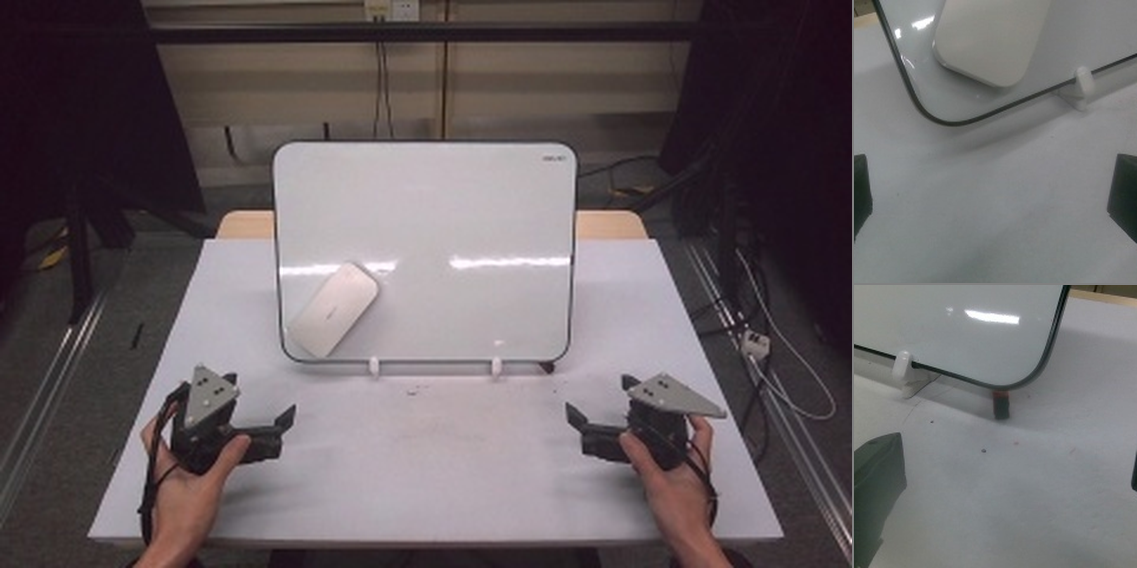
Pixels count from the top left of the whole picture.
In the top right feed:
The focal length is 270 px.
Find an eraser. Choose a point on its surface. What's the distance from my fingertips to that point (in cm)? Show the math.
Where the fingertips would meet: pixel (985, 166), depth ≈ 11.4 cm
Eraser: pixel (991, 37), depth ≈ 17.9 cm
Ahead = object depth - fingertip depth = 17.9 - 11.4 = 6.5 cm
Right of the fingertips ≈ 1.0 cm
Down from the fingertips ≈ -8.1 cm
Total distance = sqrt(ahead^2 + right^2 + down^2) = sqrt(6.5^2 + 1.0^2 + (-8.1)^2) = 10.4 cm
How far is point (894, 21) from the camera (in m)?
0.166
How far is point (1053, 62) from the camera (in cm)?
20.3
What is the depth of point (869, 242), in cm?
16.7
